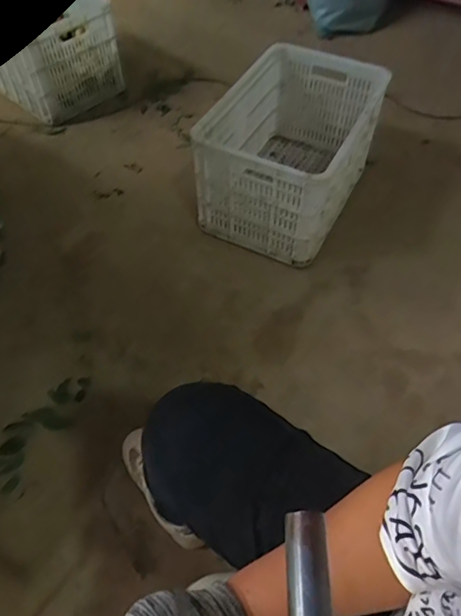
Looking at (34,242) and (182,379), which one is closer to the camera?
(182,379)

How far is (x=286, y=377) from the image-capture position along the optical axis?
3.577 feet

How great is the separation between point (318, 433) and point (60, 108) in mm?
1332

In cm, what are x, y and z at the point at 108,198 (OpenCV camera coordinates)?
(-36.0, -32.2, 142.6)

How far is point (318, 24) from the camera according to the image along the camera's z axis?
1.916 m

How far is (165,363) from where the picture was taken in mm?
1104

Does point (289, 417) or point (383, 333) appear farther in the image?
point (383, 333)

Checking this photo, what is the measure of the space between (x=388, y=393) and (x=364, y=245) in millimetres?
458

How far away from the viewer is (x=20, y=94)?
5.328 feet

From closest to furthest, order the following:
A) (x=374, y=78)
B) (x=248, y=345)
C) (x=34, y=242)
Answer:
(x=248, y=345)
(x=374, y=78)
(x=34, y=242)

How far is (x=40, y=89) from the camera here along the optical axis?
154.7cm

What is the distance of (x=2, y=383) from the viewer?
1.142 meters

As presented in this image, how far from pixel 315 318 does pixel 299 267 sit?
0.150 m

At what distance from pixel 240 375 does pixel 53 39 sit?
1231 millimetres

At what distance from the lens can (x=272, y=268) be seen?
4.073 feet

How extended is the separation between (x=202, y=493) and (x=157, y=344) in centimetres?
66.6

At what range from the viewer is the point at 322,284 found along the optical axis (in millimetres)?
1214

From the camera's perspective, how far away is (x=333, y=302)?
1.202 metres

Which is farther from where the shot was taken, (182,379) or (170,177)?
(170,177)

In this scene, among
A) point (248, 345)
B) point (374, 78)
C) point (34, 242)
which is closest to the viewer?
point (248, 345)

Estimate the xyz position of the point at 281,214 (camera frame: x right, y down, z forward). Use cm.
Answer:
(12.2, -22.5, 116.6)

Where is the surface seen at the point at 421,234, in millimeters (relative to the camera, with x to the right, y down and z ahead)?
(531, -203, 1345)

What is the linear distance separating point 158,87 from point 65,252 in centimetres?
75.8
